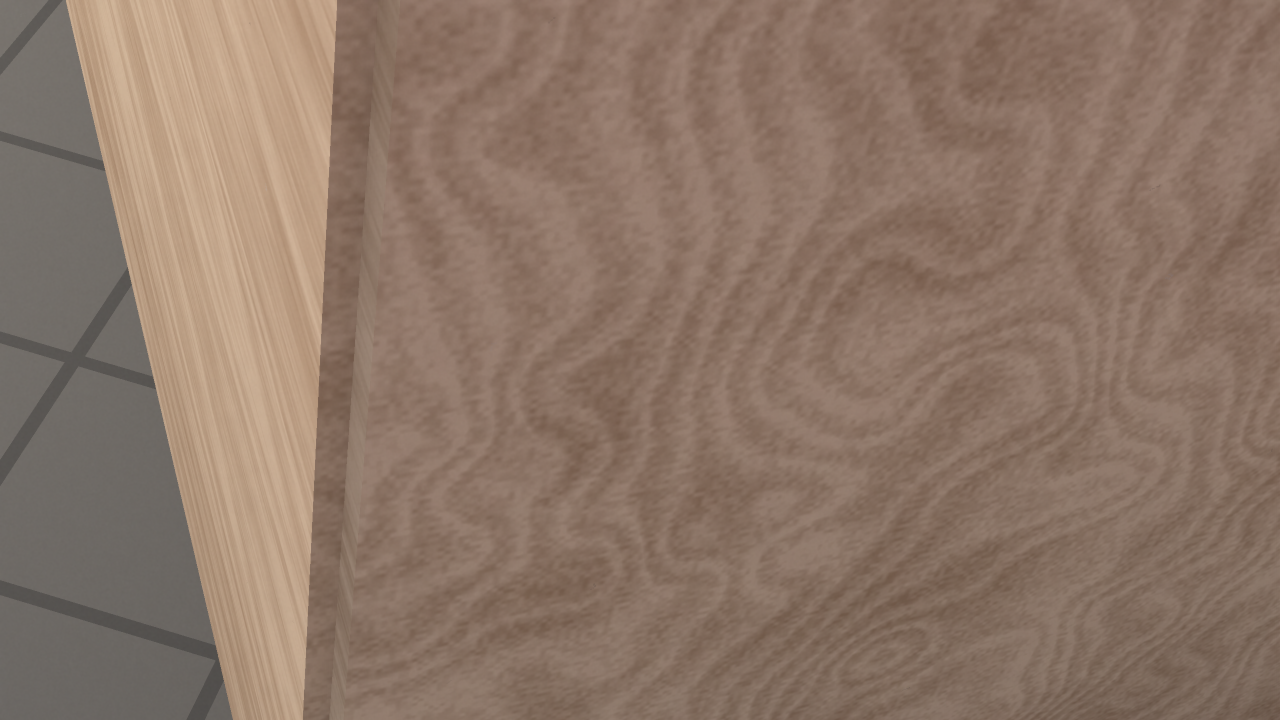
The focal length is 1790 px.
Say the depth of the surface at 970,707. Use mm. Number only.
283

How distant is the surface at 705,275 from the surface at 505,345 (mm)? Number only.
21

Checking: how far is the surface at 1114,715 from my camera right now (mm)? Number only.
307

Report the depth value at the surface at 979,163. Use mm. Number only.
183

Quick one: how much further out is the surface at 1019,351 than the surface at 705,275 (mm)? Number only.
30

